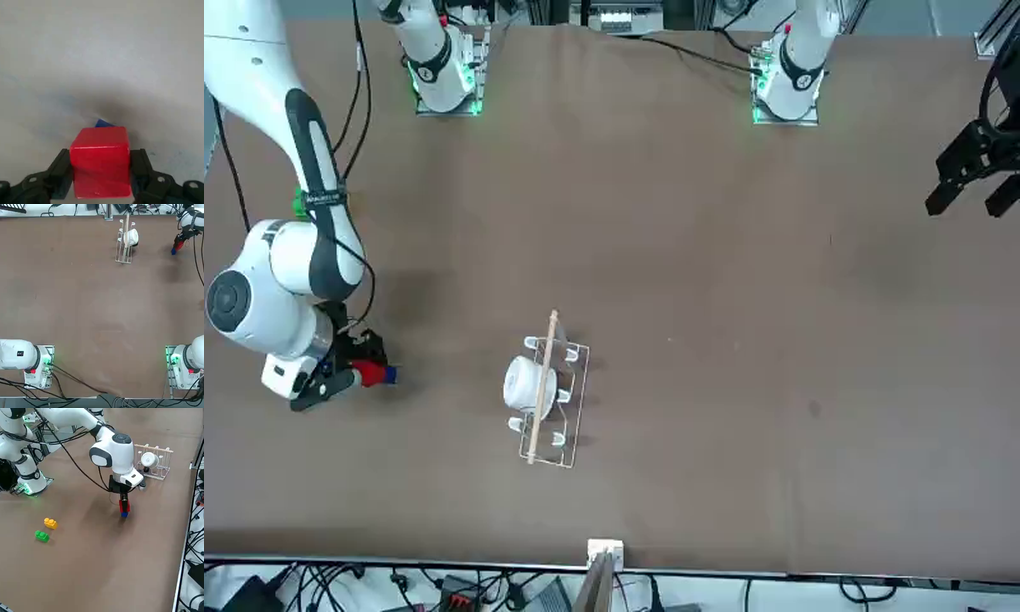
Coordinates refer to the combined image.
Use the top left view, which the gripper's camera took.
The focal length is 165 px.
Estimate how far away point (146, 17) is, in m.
0.22
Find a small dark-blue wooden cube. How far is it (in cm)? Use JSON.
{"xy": [103, 123], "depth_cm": 23.1}
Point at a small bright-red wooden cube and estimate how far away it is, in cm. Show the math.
Location: (100, 161)
Edge pixels: (70, 160), (129, 158)
Size in the image = sqrt((129 - 70)^2 + (160 - 158)^2) = 59 px
Physical size: about 4.3 cm
Distance from the camera = focal length * physical size / size in the image = 165 * 4.3 / 59 = 12.0 cm
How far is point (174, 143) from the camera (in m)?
0.24
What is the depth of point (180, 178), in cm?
24.6
